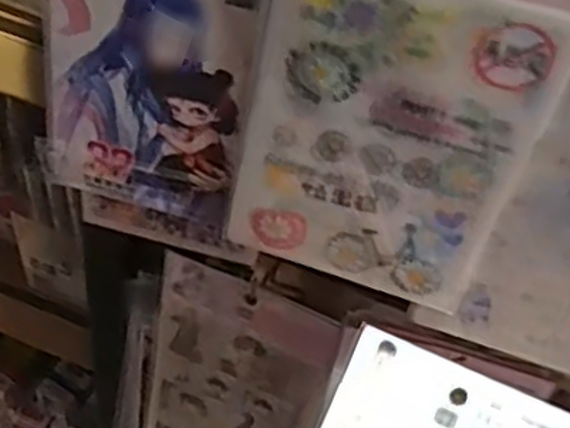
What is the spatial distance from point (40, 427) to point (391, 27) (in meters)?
0.766

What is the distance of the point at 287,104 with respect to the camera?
0.298 meters

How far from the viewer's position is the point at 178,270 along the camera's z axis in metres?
0.428

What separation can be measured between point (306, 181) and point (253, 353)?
161mm

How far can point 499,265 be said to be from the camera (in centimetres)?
32.6

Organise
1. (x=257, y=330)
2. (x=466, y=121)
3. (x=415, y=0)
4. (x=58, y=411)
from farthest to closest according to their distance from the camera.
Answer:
1. (x=58, y=411)
2. (x=257, y=330)
3. (x=466, y=121)
4. (x=415, y=0)

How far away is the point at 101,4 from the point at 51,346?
63.4 centimetres

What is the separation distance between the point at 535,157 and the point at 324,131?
0.245ft

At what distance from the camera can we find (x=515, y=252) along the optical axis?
1.052 ft

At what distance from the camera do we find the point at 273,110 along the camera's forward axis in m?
0.301

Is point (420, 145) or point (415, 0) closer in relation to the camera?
point (415, 0)

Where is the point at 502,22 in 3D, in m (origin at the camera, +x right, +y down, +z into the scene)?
(0.068, -0.061, 0.256)

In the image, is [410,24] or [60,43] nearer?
[410,24]

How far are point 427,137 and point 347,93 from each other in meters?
0.033

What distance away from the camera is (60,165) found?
14.19 inches

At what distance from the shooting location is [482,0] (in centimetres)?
25.3

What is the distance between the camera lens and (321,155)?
31.0cm

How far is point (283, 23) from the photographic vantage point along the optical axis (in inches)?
10.84

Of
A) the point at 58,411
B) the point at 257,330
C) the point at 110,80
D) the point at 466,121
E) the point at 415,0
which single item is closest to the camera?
the point at 415,0

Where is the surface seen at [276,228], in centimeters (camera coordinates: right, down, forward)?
(-0.4, 0.6, 33.9)

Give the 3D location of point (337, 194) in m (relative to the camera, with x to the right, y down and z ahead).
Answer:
(0.020, -0.008, 0.321)

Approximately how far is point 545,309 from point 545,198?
0.056 m
